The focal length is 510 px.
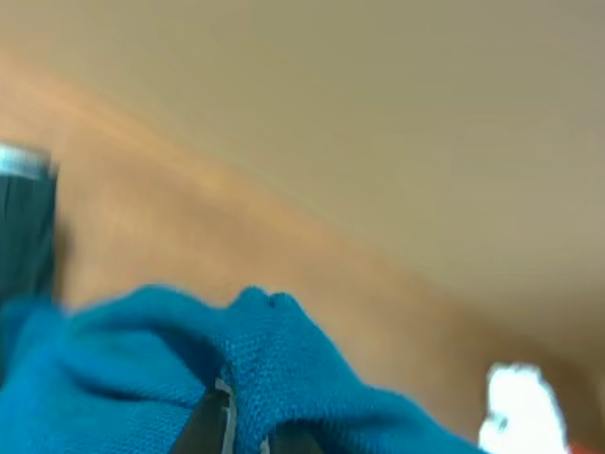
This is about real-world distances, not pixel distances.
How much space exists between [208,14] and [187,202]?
0.843 ft

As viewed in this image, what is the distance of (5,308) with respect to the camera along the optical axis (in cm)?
43.8

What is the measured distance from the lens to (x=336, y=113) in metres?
0.654

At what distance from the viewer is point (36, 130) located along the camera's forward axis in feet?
2.026

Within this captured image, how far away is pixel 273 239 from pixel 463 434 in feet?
1.351

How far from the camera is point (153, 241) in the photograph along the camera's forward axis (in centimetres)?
64.1

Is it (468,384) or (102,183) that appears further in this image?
(468,384)

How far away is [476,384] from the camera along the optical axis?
0.872 metres

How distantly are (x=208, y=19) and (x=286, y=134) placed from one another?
0.618 ft

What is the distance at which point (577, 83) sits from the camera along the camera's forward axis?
579 mm

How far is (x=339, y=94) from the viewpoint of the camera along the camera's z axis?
24.86 inches

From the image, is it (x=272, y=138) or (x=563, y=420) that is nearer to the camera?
(x=272, y=138)

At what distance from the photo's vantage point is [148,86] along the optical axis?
65.8 centimetres

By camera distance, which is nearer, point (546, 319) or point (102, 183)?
point (102, 183)

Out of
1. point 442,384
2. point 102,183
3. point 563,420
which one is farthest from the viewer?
point 563,420

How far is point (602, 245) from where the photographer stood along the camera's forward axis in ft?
2.591

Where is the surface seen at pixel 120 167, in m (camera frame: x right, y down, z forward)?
(-0.248, -0.081, 0.667)

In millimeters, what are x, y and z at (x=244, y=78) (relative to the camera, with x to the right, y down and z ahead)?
(-75, -186, 629)

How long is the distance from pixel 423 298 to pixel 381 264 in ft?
0.324

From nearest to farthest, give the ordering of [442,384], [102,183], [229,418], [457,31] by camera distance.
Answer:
1. [229,418]
2. [457,31]
3. [102,183]
4. [442,384]

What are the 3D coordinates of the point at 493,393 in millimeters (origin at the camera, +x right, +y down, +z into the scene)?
(315, 278, 881)

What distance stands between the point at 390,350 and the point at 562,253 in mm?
303

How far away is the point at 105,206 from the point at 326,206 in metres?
0.339
